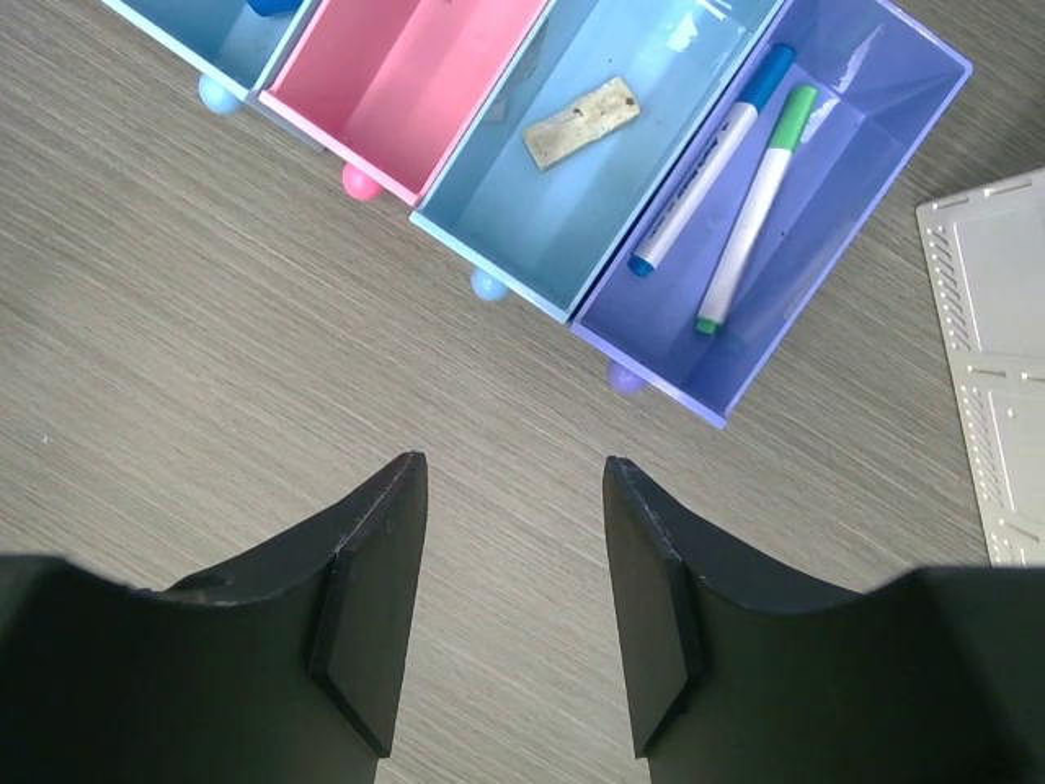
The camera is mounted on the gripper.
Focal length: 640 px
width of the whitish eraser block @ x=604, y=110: 0.8 in
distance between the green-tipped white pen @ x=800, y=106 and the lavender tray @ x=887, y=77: 1.4 in
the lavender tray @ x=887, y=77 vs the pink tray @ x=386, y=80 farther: the pink tray
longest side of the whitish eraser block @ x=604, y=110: 2.1 in
